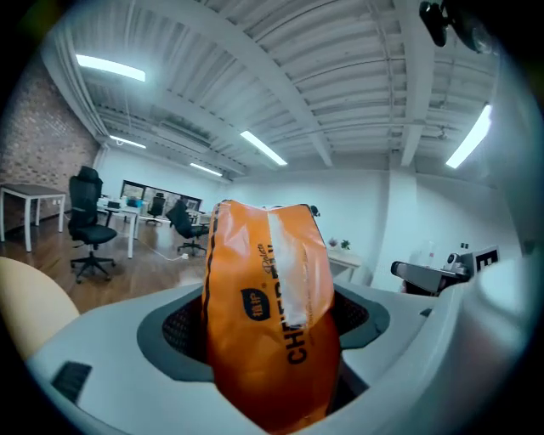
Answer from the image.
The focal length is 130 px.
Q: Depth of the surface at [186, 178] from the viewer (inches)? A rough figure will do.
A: Close to 185 in.
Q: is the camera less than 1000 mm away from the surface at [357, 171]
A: No
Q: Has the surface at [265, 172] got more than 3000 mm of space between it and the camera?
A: Yes
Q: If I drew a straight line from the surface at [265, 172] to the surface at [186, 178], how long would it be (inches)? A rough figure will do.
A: That's roughly 133 in.
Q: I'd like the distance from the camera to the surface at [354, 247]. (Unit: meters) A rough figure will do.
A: It's roughly 2.39 m from the lens.
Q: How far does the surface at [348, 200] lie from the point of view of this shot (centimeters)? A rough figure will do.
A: Depth: 259 cm.
